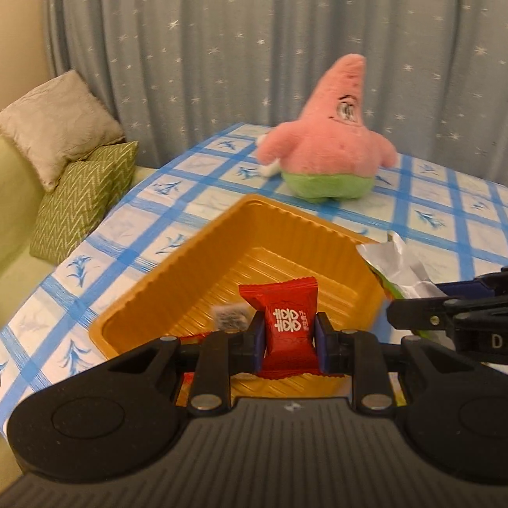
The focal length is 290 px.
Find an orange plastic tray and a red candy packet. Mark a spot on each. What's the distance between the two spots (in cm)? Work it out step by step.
Orange plastic tray: at (263, 240), depth ≈ 39.2 cm
Red candy packet: at (287, 304), depth ≈ 14.8 cm
Gap across the image ≈ 5.2 cm
Depth gap = 39.2 - 14.8 = 24.4 cm
Straight-line distance = √(gap across the image² + depth gap²) = √(5.2² + 24.4²) = 24.9 cm
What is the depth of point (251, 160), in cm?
59.5
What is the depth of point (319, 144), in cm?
39.7
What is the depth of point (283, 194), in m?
0.499
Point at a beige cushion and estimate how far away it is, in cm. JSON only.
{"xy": [57, 124], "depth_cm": 72.7}
